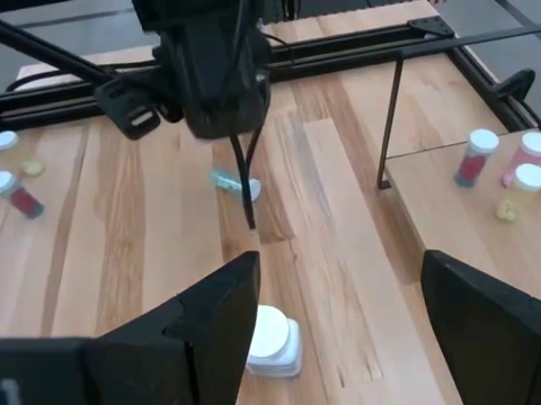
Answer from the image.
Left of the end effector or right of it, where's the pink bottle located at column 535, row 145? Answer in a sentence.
Relative to the end effector, the pink bottle located at column 535, row 145 falls on the right.
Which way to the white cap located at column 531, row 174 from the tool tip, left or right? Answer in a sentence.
Relative to my fingers, the white cap located at column 531, row 174 is on my right.
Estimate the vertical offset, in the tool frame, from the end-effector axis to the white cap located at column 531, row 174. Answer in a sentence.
In the gripper frame, the vertical correction needed to align with the white cap located at column 531, row 174 is 3.2 cm down.
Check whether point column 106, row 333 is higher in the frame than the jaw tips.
Nope.
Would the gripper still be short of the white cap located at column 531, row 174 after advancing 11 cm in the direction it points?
yep
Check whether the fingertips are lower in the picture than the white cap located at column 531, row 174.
Yep.
